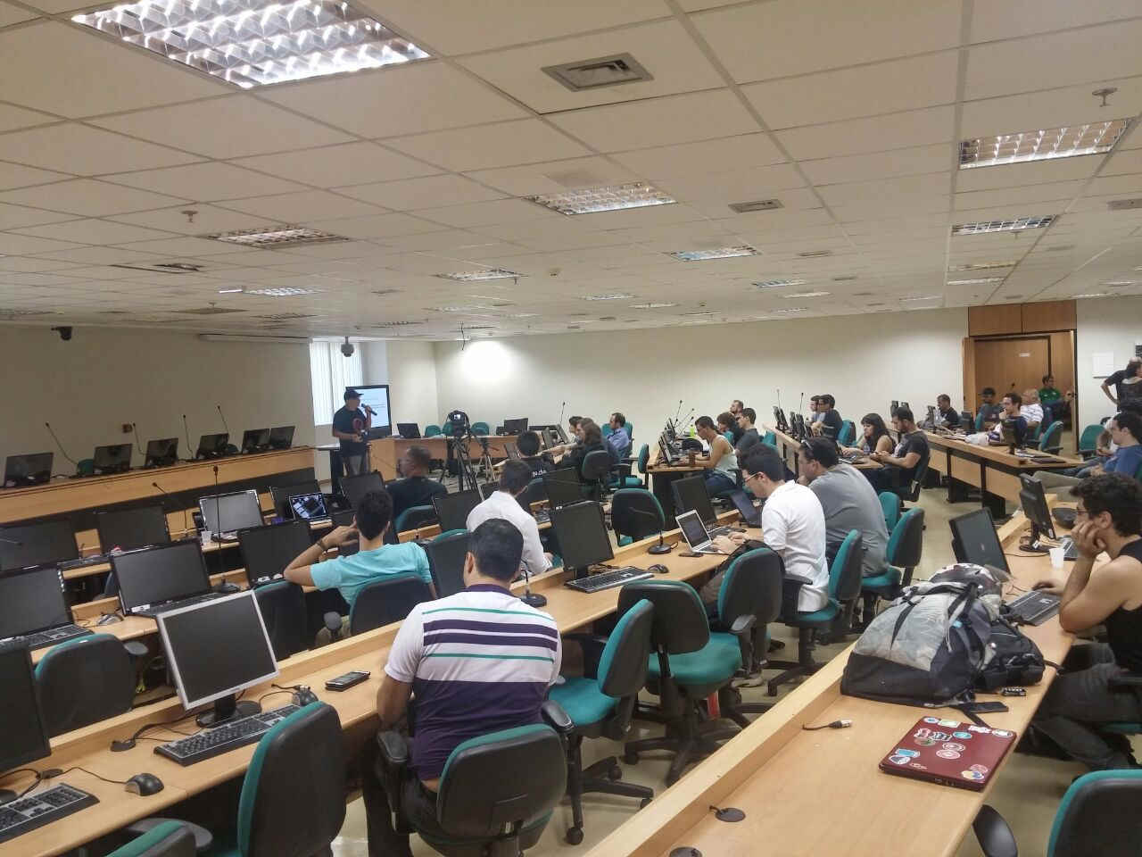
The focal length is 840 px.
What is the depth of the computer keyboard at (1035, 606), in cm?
362.3
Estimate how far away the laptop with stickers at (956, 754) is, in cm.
220.5
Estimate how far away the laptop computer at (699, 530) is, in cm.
531.6
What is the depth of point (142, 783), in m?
2.326
